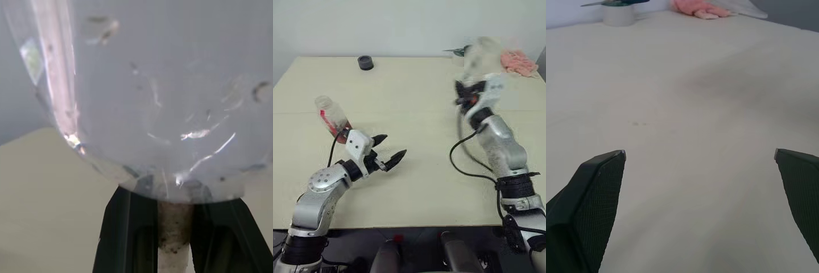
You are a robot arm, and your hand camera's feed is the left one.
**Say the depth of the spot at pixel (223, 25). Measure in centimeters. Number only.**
7.3

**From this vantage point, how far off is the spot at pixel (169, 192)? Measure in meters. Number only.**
0.064

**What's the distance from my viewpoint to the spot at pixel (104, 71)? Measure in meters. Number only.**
0.071

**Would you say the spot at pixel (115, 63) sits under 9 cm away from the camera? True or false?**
true

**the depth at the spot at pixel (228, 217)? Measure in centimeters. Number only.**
6.0

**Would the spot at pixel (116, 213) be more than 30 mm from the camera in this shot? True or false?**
true

